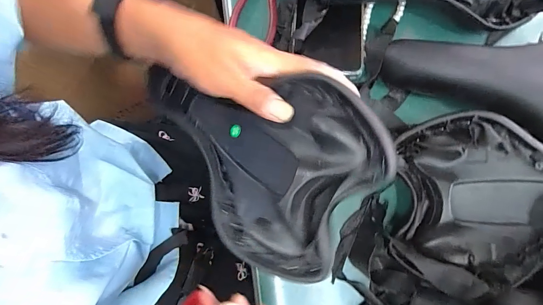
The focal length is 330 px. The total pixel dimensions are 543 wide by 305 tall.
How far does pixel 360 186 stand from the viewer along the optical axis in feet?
0.731

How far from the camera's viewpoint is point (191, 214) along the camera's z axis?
52.2 centimetres

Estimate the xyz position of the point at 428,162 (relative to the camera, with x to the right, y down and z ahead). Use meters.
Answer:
(0.141, 0.009, 0.294)

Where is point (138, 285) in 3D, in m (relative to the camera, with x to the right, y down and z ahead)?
(-0.170, 0.171, 0.417)

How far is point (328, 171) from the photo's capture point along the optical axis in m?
0.221

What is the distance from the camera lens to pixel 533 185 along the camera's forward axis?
0.275 meters

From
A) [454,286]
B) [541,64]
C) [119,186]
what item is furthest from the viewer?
[119,186]

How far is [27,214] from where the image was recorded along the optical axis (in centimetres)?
24.1

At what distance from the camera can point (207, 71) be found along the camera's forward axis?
0.239 metres

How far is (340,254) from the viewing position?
1.036 ft

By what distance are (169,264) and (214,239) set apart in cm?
7.8

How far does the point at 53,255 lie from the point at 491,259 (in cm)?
35.7

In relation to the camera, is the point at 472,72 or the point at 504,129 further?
the point at 472,72

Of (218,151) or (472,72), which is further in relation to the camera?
(472,72)

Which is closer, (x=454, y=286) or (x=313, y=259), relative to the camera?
(x=313, y=259)

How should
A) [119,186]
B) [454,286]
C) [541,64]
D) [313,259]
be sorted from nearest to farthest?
1. [313,259]
2. [454,286]
3. [541,64]
4. [119,186]

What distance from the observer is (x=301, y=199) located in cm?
22.8

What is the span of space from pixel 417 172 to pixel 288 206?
0.471ft

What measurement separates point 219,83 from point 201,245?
33.0 centimetres

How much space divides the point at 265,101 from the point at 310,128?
43mm

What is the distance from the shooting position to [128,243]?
0.358 m

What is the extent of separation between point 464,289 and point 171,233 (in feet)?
1.245

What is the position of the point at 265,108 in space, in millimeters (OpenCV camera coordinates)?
(-5, -33, 245)
